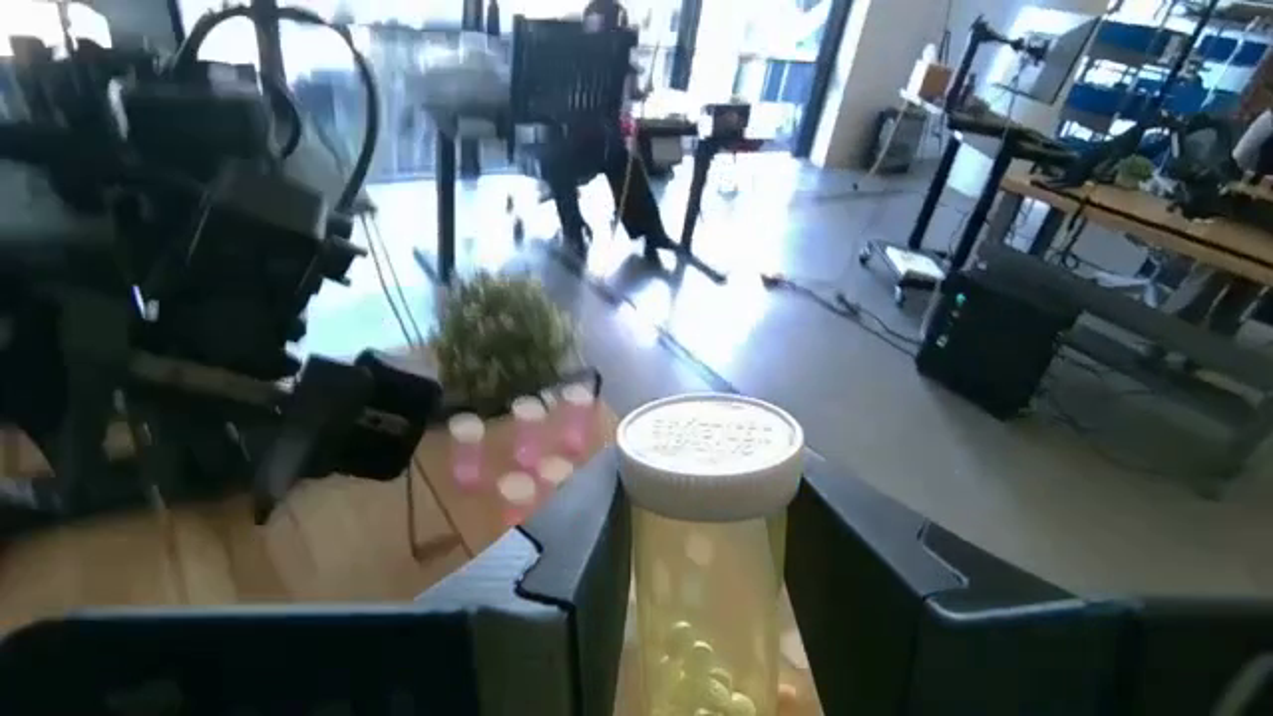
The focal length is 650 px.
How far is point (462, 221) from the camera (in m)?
3.550
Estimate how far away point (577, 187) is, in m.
3.084
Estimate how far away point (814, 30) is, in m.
4.797
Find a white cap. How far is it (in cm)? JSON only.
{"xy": [709, 444], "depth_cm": 8.8}
